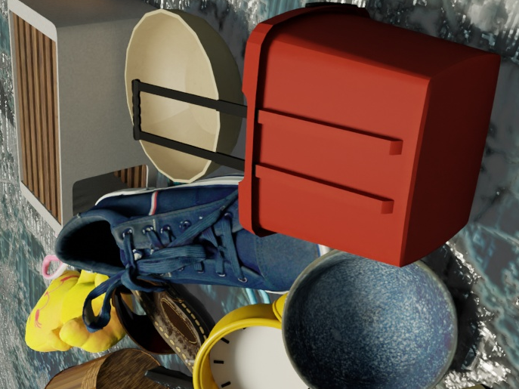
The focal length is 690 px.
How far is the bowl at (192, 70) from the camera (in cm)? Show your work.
Edges: (166, 9), (188, 183)
True size parallel to the image plane: about 15.8 cm
Apparent size = sqrt((188 - 166)^2 + (183 - 9)^2) = 175 px
Distance = focal length * true size / apparent size = 690 * 15.8 / 175 = 62.3 cm
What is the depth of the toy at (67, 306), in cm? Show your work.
Edges: (24, 333), (126, 333)
True size parallel to the image plane: about 13.9 cm
Apparent size = 126 - 24 = 102 px
Distance = focal length * true size / apparent size = 690 * 13.9 / 102 = 94.0 cm
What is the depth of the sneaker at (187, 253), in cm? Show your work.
Edges: (84, 299), (317, 249)
True size parallel to the image plane: about 21.1 cm
Apparent size = sqrt((317 - 84)^2 + (299 - 249)^2) = 238 px
Distance = focal length * true size / apparent size = 690 * 21.1 / 238 = 61.2 cm
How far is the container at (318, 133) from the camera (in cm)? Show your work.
Edges: (133, 133), (488, 133)
True size parallel to the image plane: about 23.1 cm
Apparent size = 488 - 133 = 355 px
Distance = focal length * true size / apparent size = 690 * 23.1 / 355 = 44.9 cm
